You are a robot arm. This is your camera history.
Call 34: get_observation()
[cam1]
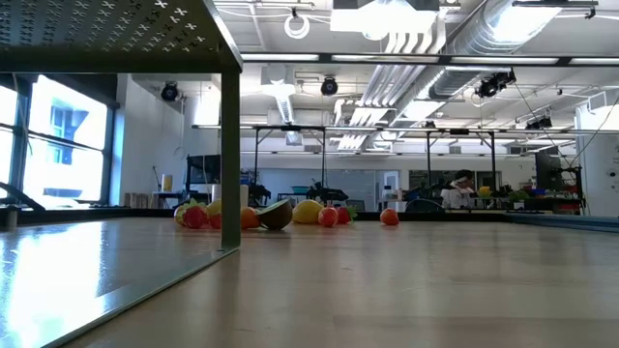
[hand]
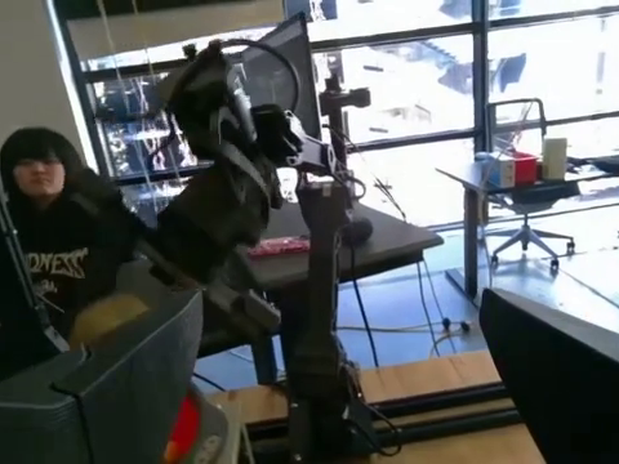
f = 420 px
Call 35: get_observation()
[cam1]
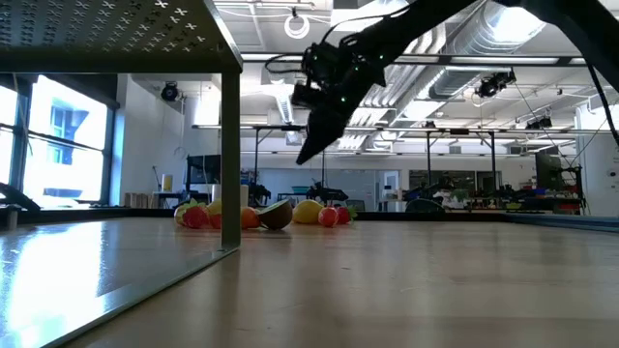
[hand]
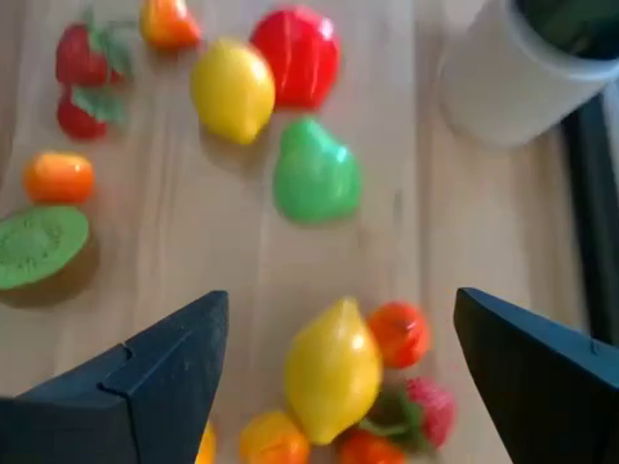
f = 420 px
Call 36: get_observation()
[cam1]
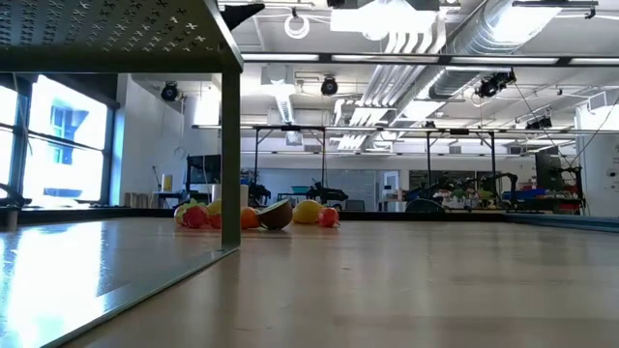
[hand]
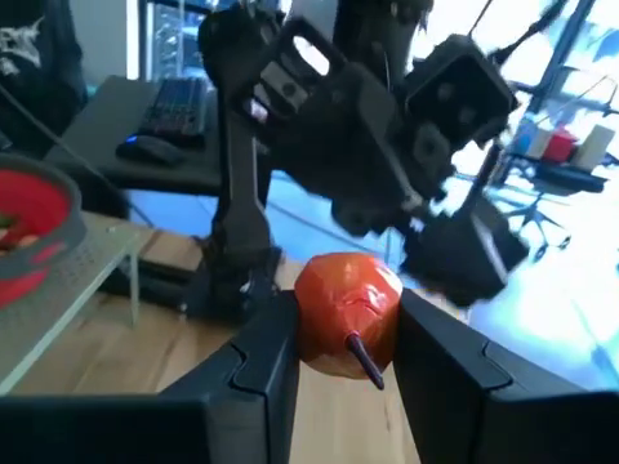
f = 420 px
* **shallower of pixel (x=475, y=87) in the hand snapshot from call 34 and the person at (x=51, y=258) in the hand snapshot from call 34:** The person at (x=51, y=258) in the hand snapshot from call 34.
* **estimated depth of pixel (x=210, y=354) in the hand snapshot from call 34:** 0.9 meters.
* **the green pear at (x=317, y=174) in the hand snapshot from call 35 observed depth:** 0.2 meters.
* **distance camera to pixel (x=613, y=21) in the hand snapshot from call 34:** 3.4 meters.
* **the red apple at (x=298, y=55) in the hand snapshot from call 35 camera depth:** 0.2 meters.
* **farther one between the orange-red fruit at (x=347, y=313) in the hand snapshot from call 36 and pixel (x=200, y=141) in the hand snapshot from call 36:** Pixel (x=200, y=141) in the hand snapshot from call 36.
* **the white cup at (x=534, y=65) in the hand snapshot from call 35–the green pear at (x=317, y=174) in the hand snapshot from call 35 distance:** 0.1 meters.
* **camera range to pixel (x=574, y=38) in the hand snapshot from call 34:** 3.4 meters.
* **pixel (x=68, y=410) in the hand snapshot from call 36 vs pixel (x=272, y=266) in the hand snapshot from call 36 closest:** Pixel (x=68, y=410) in the hand snapshot from call 36.
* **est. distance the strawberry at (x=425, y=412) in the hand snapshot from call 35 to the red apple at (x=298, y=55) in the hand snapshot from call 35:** 0.2 meters.
